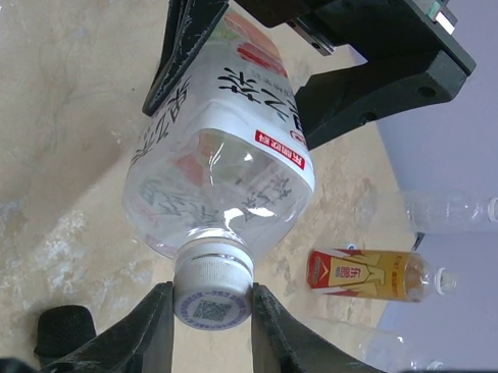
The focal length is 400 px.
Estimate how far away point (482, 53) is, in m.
0.58
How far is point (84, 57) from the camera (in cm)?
34.4
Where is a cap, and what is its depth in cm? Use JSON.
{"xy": [213, 272], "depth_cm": 14.1}
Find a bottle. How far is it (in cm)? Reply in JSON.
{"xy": [375, 274], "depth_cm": 49.3}
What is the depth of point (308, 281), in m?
0.57
